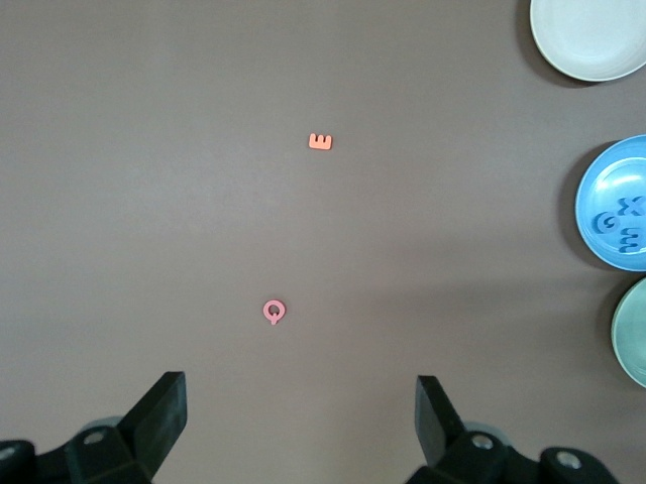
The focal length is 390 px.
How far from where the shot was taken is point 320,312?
61.1 centimetres

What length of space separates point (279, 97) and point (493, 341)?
49.9 centimetres

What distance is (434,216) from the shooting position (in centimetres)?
59.3

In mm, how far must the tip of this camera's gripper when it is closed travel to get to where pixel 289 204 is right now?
452

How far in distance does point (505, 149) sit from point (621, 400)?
0.441 meters

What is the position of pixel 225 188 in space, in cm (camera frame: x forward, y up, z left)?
(59.5, 8.9, 15.3)

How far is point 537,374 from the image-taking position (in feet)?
2.019

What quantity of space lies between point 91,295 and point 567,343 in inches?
29.75

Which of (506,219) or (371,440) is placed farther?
(371,440)

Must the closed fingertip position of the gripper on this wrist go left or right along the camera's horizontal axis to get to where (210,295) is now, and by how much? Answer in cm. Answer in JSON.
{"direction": "left", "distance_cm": 17.1}

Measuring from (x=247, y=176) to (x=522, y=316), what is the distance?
1.560 feet

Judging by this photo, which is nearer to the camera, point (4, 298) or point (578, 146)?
point (578, 146)

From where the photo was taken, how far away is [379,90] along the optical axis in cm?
57.7

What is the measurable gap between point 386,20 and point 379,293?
1.331ft

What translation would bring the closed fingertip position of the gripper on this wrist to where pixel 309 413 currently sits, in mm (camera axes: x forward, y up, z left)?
(464, -208, 17)

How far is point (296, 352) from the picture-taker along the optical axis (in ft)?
2.030

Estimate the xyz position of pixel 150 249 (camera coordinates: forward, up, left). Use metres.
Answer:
(0.607, -0.005, 0.273)

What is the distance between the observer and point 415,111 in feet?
1.899

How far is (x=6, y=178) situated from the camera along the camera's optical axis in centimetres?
60.0

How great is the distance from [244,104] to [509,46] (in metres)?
0.398

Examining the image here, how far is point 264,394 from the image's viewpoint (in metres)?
0.627

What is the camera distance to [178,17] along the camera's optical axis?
0.572 m

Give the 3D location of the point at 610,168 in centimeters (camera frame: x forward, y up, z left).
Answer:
(57.6, 11.5, -42.2)

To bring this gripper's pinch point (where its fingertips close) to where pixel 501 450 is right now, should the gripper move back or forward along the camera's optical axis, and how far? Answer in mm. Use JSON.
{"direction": "back", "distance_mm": 62}
